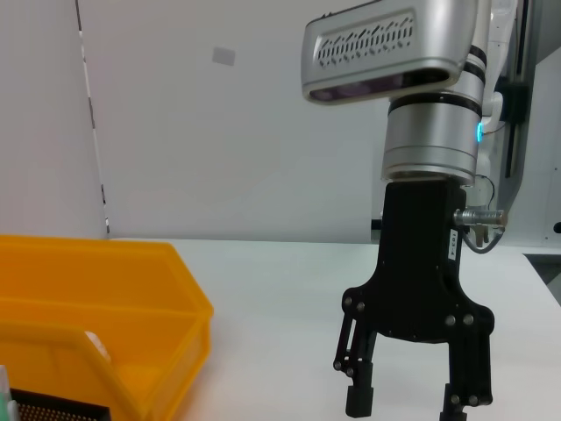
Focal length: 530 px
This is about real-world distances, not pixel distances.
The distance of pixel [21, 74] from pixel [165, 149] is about 21.5 centimeters.
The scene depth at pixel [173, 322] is 46.2 centimeters.
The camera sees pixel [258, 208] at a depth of 78.6 centimeters.
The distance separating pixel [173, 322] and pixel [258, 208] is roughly 34.5 centimeters.
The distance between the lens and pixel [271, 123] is 74.3 centimeters.
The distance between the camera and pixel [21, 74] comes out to 61.0 centimeters.
